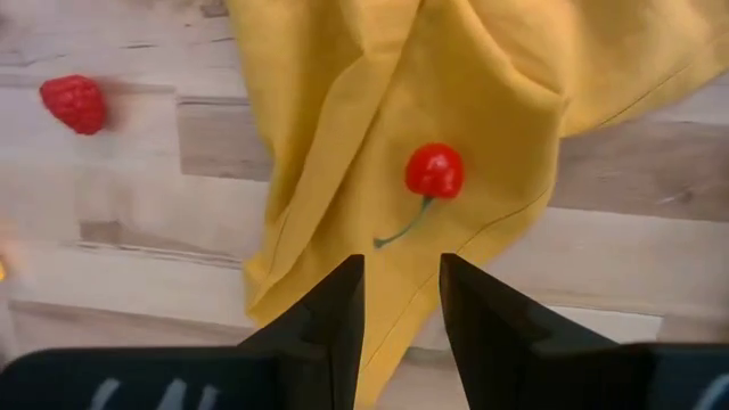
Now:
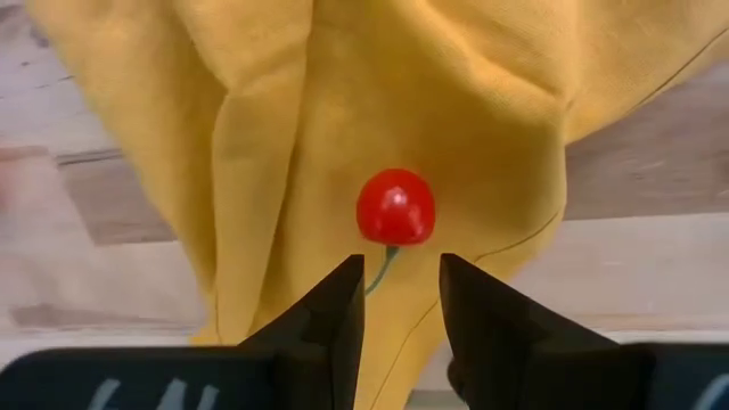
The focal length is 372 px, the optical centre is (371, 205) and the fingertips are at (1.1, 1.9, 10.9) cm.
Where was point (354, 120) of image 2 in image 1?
[416, 105]
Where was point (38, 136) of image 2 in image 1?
[172, 78]
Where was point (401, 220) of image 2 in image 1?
[440, 178]
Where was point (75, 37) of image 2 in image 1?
[256, 8]
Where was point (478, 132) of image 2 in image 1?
[503, 120]
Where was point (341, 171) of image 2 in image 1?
[397, 141]
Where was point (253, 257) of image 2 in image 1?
[323, 191]
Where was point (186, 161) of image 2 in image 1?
[298, 108]
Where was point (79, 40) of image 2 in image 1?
[258, 11]
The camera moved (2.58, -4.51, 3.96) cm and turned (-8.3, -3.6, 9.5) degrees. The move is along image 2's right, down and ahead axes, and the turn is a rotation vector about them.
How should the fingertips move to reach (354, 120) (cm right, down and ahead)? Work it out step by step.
Match in image 1: (416, 105)
Lens distortion: small
With the camera's turn undone = (416, 105) rotated by (8.3, 3.6, -9.5) degrees = (420, 35)
Disparity in y = 35 - 120 = -85 px
Pixels from centre = 35 - 205 = -170 px
Depth = (focal length · move down - pixels from centre · move ahead) / disparity = (372 · (-4.51) - (-170) · 3.96) / (-85) = (-1677.72 - (-673.2)) / (-85) = -1004.52 / (-85) = 11.8 cm
Right of the camera = (x - centre x) · depth / focal length = (354 - 371) · 11.8 / 372 = -0.5 cm
Down from the camera = (y - centre y) · depth / focal length = (120 - 205) · 11.8 / 372 = -2.7 cm
Offset = (right, down, depth) - fingertips = (-0.5, -2.7, 11.8) - (1.1, 1.9, 10.9) = (-1.6, -4.6, 0.9) cm
Between the fingers? no
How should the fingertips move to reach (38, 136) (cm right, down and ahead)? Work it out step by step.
Match in image 1: (172, 78)
Lens distortion: small
With the camera's turn undone = (172, 78) rotated by (8.3, 3.6, -9.5) degrees = (168, 55)
Disparity in x = 168 - 38 = 130 px
Pixels from centre = 168 - 371 = -203 px
Depth = (focal length · move right - pixels from centre · move ahead) / disparity = (372 · 2.58 - (-203) · 3.96) / 130 = (959.76 - (-803.88)) / 130 = 1763.64 / 130 = 13.6 cm
Right of the camera ≈ -12.4 cm
Down from the camera ≈ -2.6 cm
Offset = (right, down, depth) - fingertips = (-12.4, -2.6, 13.6) - (1.1, 1.9, 10.9) = (-13.5, -4.5, 2.7) cm
Between the fingers? no
